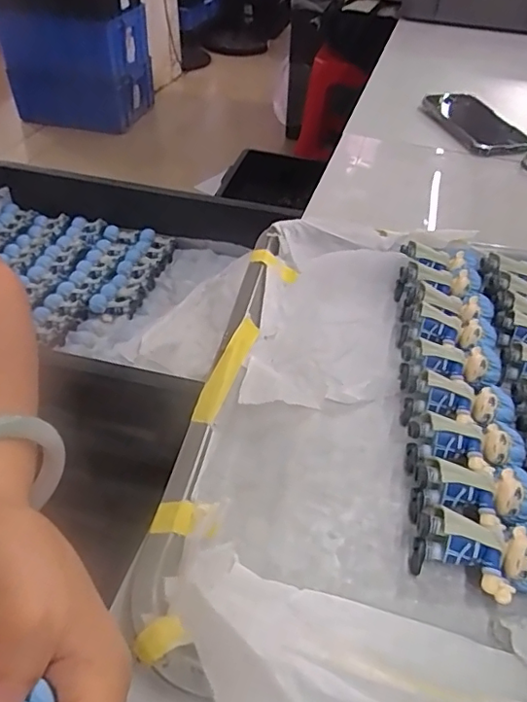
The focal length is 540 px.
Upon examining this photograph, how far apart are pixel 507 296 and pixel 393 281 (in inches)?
3.22

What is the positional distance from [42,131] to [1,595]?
272.2 cm

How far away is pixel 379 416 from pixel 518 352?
0.324ft

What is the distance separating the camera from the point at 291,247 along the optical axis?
437 mm

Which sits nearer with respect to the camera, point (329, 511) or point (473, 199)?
point (329, 511)

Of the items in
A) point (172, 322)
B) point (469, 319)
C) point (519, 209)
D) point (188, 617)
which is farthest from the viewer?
point (172, 322)

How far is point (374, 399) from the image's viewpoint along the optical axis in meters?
0.338

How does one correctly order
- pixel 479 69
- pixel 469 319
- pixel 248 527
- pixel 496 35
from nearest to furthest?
1. pixel 248 527
2. pixel 469 319
3. pixel 479 69
4. pixel 496 35

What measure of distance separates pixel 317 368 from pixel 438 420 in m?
0.090

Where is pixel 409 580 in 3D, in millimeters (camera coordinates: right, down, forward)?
(69, 108, 258)

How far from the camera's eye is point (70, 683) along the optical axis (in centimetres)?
14.4

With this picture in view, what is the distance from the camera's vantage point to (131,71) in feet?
8.077

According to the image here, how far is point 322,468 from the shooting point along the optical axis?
30.1 cm

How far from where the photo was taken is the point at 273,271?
410mm

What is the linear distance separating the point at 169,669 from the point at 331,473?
0.407ft

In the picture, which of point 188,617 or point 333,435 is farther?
point 333,435

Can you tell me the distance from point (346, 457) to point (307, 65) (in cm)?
224.0

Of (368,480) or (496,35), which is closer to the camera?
(368,480)

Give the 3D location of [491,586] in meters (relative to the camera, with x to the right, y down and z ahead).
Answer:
(0.099, 0.102, 0.237)

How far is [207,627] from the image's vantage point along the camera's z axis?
202 mm

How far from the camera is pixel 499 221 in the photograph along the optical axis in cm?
61.8

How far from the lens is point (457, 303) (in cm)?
37.2

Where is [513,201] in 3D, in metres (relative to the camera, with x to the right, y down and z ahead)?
(0.283, -0.169, 0.592)
